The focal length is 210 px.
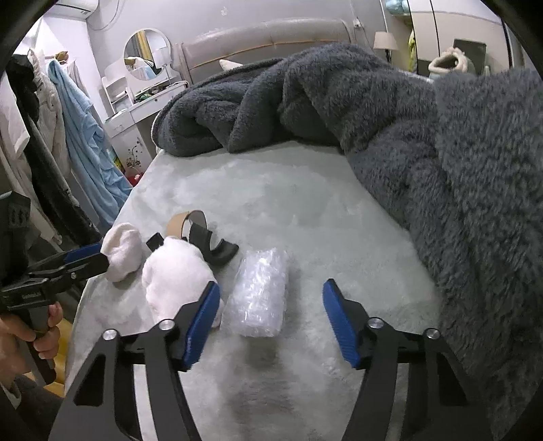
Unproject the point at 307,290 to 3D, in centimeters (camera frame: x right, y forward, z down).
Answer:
(2.7, 14.4, 4.4)

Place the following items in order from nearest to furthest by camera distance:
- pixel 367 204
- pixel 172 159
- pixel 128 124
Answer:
pixel 367 204 < pixel 172 159 < pixel 128 124

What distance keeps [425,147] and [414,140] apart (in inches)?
0.57

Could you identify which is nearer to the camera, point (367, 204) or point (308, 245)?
point (308, 245)

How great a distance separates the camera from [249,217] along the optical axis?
0.22 m

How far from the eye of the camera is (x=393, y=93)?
15.2 cm

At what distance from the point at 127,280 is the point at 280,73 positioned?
1.172 feet

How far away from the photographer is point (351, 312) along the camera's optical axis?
0.274 ft

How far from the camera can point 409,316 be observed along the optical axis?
10.7 cm

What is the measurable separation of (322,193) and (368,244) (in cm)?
8.5

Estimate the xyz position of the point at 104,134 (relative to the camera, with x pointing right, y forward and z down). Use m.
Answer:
(-0.987, 0.846, -0.558)

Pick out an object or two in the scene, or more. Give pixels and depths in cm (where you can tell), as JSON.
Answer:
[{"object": "dresser", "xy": [135, 115], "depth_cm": 120.0}, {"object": "clear crumpled plastic bag", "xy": [261, 295]}, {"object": "bed", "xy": [457, 170]}]

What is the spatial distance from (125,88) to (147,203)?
1843 mm

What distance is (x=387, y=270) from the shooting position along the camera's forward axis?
0.449ft

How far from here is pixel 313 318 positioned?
128 mm

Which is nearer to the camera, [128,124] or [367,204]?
[367,204]

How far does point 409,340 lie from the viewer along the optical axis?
0.06 metres

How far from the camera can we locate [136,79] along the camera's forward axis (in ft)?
3.90
